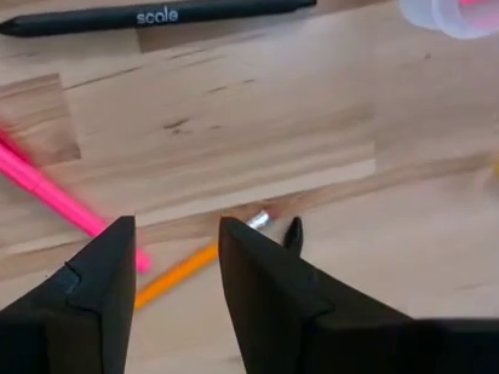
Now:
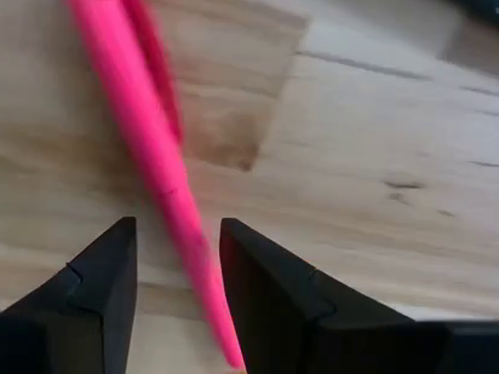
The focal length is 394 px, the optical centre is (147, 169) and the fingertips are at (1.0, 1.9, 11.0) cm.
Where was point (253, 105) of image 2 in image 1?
[60, 124]
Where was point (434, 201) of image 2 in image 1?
[202, 124]
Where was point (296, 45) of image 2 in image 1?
[60, 86]
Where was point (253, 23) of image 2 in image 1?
[33, 88]
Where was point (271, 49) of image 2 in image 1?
[49, 94]
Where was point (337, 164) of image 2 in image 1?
[127, 131]
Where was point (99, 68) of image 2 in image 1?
out of view
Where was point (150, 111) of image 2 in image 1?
[3, 155]
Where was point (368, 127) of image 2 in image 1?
[130, 104]
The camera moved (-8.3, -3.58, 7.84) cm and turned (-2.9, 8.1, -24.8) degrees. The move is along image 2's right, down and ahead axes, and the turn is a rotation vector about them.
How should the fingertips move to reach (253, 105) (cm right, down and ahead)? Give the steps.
Match in image 1: (60, 124)
Lens distortion: small
Corrected for the turn = (60, 124) rotated by (2.9, -8.1, 24.8) degrees = (33, 56)
Shift in x = 33 − 253 = -220 px
Pixels from centre = 33 − 147 = -114 px
Depth = (focal length × move right − pixels from centre × move ahead) / shift = (394 × (-8.3) − (-114) × 7.84) / (-220) = (-3270.2 − (-893.76)) / (-220) = -2376.44 / (-220) = 10.8 cm
Right of the camera = (x − centre x) × depth / focal length = (253 − 147) × 10.8 / 394 = 2.9 cm
Down from the camera = (y − centre y) × depth / focal length = (105 − 169) × 10.8 / 394 = -1.8 cm
From the fingertips = (right, down, depth) − fingertips = (2.9, -1.8, 10.8) − (1.0, 1.9, 11.0) = (1.9, -3.7, -0.2) cm
Between the fingers? no
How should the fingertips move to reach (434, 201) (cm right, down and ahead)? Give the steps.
Match in image 1: (202, 124)
Lens distortion: small
Corrected for the turn = (202, 124) rotated by (2.9, -8.1, 24.8) degrees = (166, 120)
Shift in x = 166 − 434 = -268 px
Pixels from centre = 166 − 147 = 19 px
Depth = (focal length × move right − pixels from centre × move ahead) / shift = (394 × (-8.3) − 19 × 7.84) / (-268) = (-3270.2 − 148.96) / (-268) = -3419.16 / (-268) = 12.8 cm
Right of the camera ≈ 9.5 cm
Down from the camera ≈ 1.1 cm
From the fingertips = (right, down, depth) − fingertips = (9.5, 1.1, 12.8) − (1.0, 1.9, 11.0) = (8.5, -0.8, 1.8) cm
Between the fingers? no
